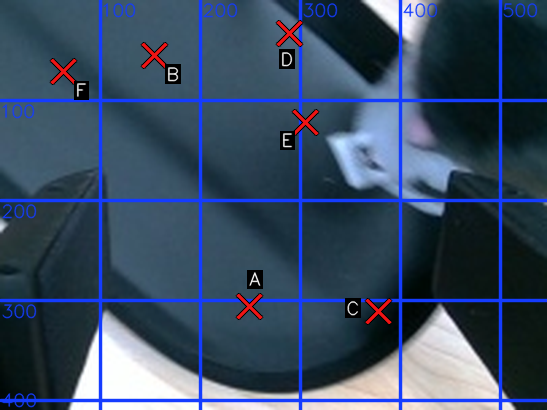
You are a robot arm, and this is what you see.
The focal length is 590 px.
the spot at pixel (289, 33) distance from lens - 25.5 centimeters
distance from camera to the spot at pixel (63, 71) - 24.1 centimeters
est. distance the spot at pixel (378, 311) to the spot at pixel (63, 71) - 16.8 centimeters
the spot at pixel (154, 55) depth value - 24.7 centimeters
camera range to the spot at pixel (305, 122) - 25.4 centimeters
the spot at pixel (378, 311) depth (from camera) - 25.4 centimeters
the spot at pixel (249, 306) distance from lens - 24.7 centimeters
